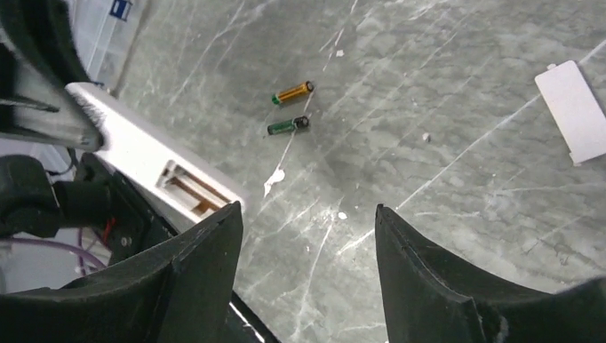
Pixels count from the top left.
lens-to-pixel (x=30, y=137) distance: 268 mm
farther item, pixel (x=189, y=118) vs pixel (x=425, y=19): pixel (x=189, y=118)
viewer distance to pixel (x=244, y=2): 418 mm
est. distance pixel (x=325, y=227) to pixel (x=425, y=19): 187 mm
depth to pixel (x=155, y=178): 269 mm
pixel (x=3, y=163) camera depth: 446 mm
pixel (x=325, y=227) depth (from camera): 335 mm
